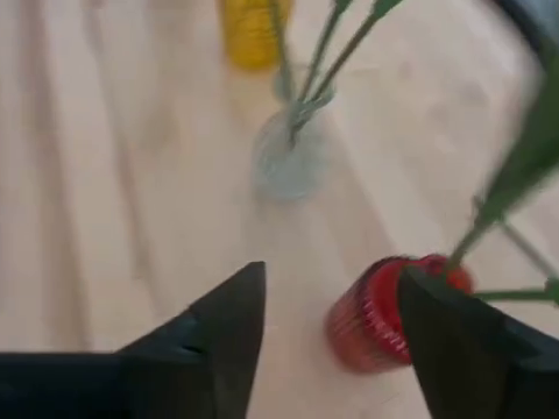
The vector from the surface at (369, 251) to the surface at (243, 354) has a length of 9.5 inches.
The segment joining the surface at (40, 172) and the surface at (384, 154) has a length of 11.7 inches.
From where the picture was taken, the surface at (369, 251) is about 12.0 inches away.
The Euclidean distance from the surface at (160, 41) to the surface at (338, 277) measures 11.9 inches.
The depth at the surface at (355, 191) is 13.1 inches.
The surface at (243, 354) sits 3.1 inches from the camera.
